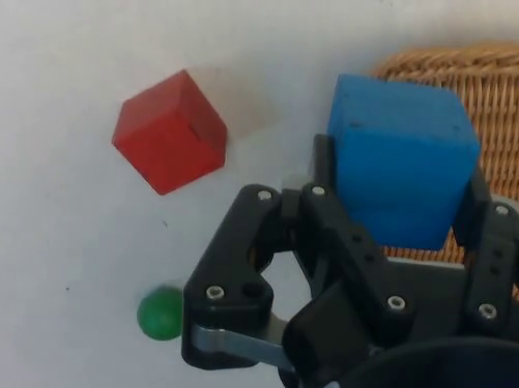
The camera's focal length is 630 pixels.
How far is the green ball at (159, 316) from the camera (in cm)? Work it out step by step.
Actual span ≈ 4.4 cm
Edges: (159, 287), (159, 339)
Apparent span = 339 - 287 = 52 px
Distance from the camera = focal length × actual span / apparent span = 630 × 4.4 / 52 = 53.3 cm
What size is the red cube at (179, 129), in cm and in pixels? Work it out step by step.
Actual span ≈ 6.7 cm
Edges: (126, 159), (215, 111)
Apparent span = √((215 - 126)² + (159 - 111)²) = 101 px
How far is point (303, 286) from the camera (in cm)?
54.2
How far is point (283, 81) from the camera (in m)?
0.413
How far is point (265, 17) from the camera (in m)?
0.385
